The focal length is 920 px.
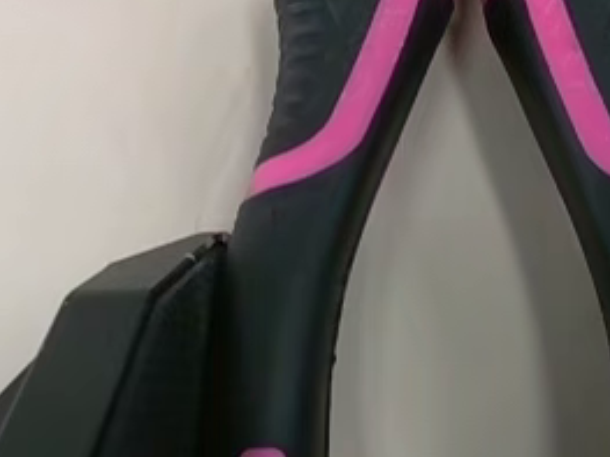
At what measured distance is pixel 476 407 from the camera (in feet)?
0.316

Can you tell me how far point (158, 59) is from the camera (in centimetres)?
12.0

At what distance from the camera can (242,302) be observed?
0.285ft

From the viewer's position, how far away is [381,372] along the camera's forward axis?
0.325 ft

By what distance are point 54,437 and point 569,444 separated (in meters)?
0.054

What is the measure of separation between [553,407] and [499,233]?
21 millimetres

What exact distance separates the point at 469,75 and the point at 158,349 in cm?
5.9

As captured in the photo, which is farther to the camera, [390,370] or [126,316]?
[390,370]

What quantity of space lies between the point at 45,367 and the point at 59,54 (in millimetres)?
62

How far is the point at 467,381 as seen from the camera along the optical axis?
0.098m

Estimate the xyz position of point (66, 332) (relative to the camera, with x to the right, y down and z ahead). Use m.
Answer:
(-0.018, 0.008, 0.073)

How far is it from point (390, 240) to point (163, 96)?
3.5 cm

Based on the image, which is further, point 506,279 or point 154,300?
point 506,279

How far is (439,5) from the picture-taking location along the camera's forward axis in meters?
0.107

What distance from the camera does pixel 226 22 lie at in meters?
0.121

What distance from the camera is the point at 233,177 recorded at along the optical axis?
0.112m

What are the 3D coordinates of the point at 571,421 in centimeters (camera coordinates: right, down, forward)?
(2.8, 2.0, 9.4)

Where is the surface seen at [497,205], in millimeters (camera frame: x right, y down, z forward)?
(23, -3, 106)

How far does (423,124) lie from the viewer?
0.111 metres

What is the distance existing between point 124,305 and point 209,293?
1.4 centimetres
